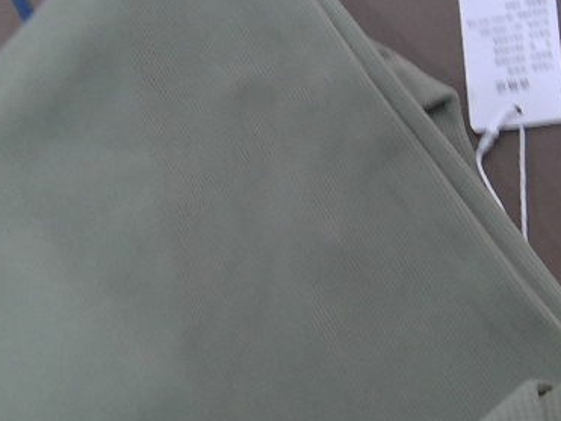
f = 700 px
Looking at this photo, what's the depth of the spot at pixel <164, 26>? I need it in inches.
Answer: 13.7 inches
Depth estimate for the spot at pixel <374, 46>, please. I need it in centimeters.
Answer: 31.8 centimeters
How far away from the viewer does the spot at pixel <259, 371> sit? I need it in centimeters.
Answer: 33.7 centimeters
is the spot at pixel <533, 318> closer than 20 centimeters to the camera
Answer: no
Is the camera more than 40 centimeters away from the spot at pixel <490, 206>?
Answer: no
